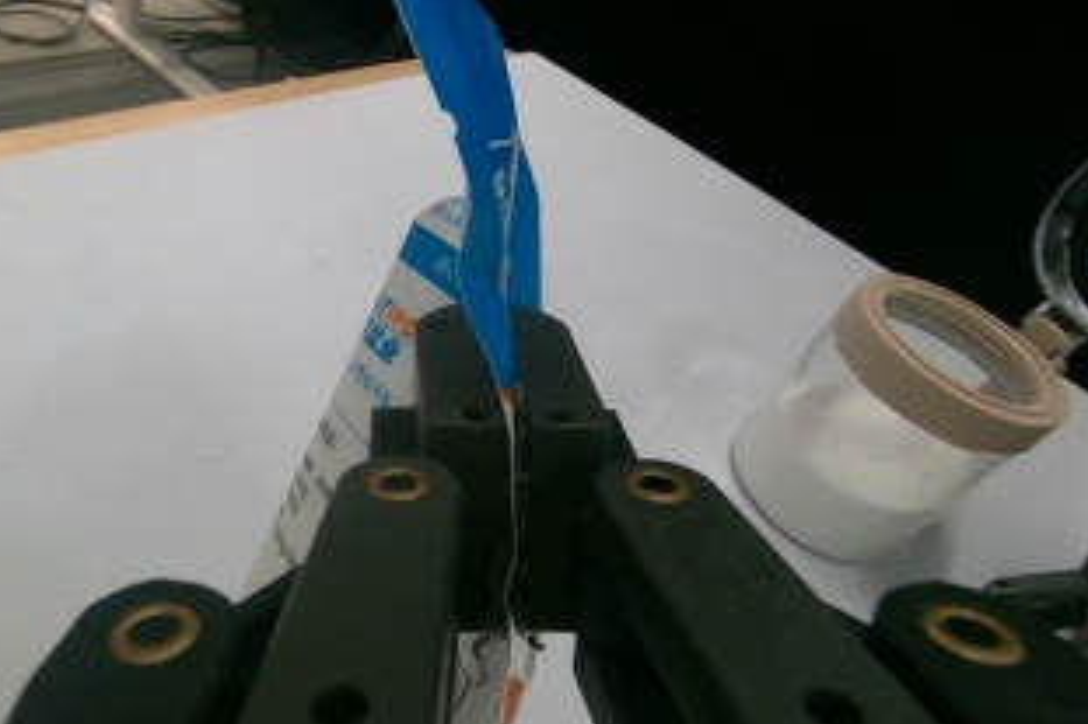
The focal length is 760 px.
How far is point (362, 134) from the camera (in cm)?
45.0
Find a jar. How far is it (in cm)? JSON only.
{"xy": [925, 396], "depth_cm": 25.6}
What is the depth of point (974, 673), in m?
0.057
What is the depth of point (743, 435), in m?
0.334
